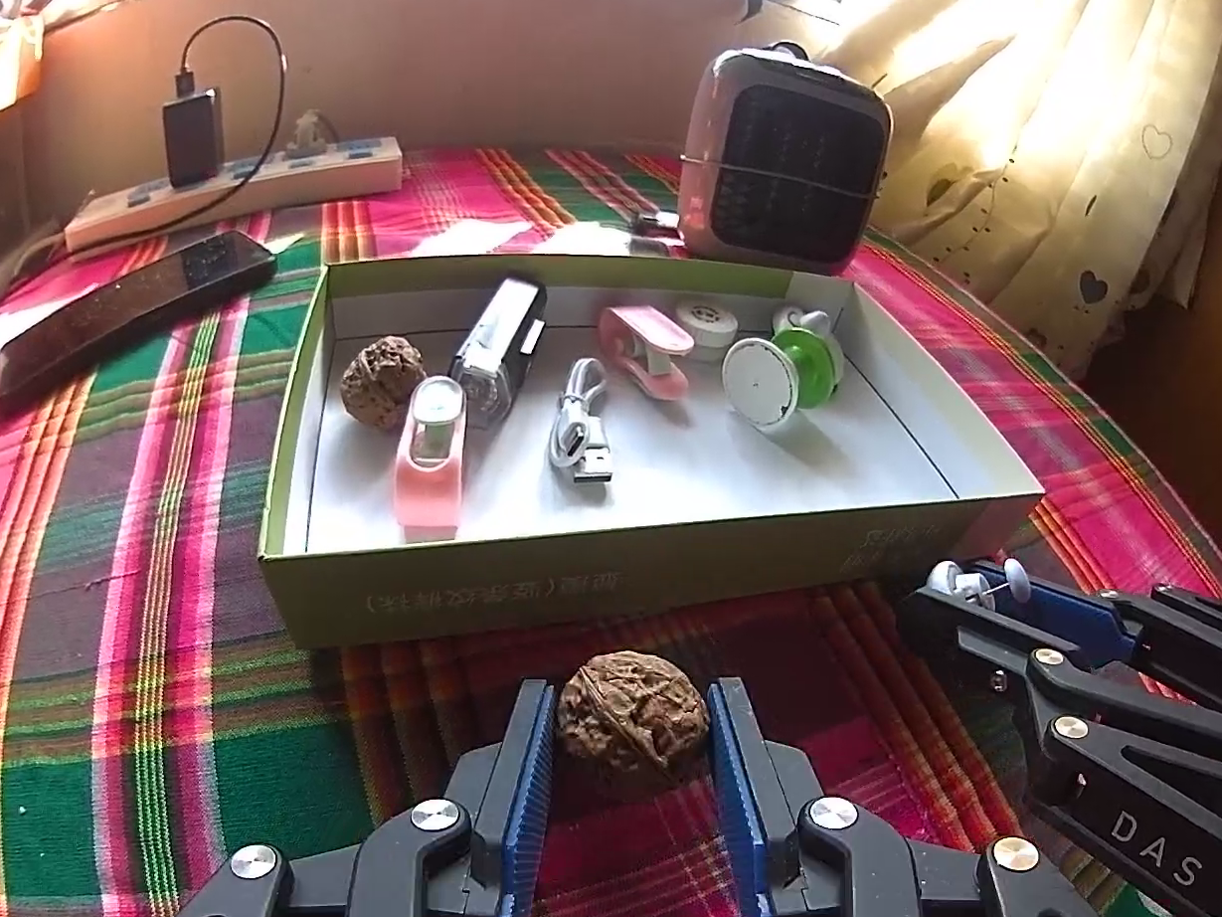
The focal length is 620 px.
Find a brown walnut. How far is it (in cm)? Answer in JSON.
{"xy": [632, 718], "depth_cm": 10.5}
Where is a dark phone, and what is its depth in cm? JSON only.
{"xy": [133, 308], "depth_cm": 19.9}
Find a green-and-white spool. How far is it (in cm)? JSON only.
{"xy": [780, 373], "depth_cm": 20.2}
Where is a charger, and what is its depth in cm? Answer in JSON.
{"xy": [192, 140], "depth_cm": 25.9}
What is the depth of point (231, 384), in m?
0.191
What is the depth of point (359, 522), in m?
0.160
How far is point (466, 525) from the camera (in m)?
0.168
